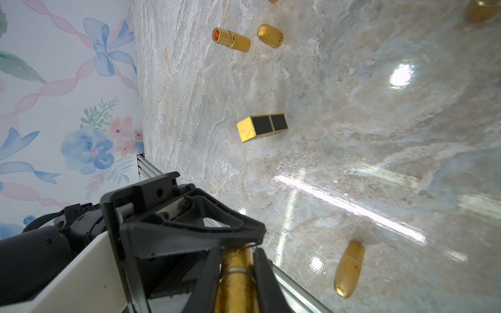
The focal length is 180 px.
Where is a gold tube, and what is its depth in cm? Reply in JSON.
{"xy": [225, 37], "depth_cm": 22.6}
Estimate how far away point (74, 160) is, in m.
0.548
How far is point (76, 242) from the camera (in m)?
0.153
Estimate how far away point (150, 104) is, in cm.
52.1
